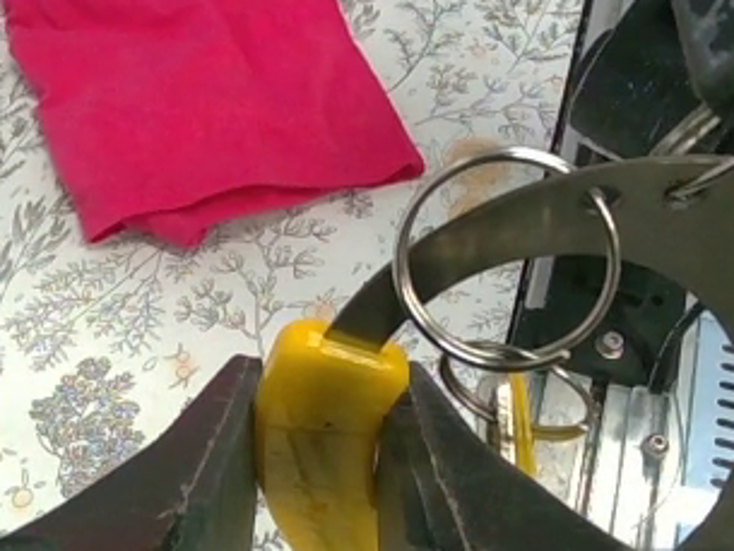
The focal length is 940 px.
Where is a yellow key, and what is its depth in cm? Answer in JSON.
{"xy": [328, 390], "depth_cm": 11.4}
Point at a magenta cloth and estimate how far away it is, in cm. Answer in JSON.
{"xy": [200, 78], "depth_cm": 55.0}
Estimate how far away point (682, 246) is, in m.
0.100
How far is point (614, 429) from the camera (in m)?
0.454
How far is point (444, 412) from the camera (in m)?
0.117
